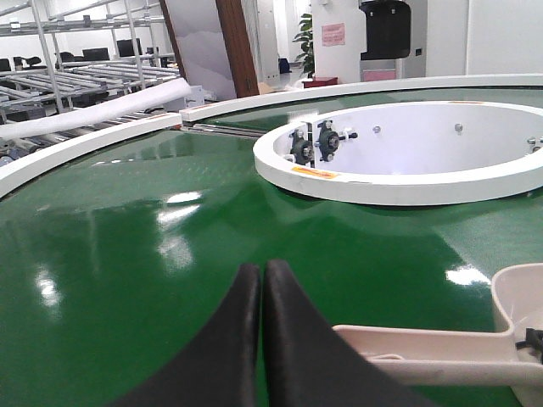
- Can you tell me whether the red-brown pillar at (237,43) or the spot at (166,123) is closer to the camera?
A: the red-brown pillar at (237,43) B: the spot at (166,123)
- B
- what's the real distance the red-brown pillar at (237,43) to the spot at (471,278)
A: 0.5m B: 1.7m C: 0.9m
- B
- I'm trying to figure out how much farther back the spot at (396,110) is than the spot at (495,270). Any idea?
A: 0.4m B: 0.2m C: 0.7m D: 0.1m
- C
- Estimate depth: the spot at (471,278).
A: 0.3m B: 0.6m C: 0.4m
- C
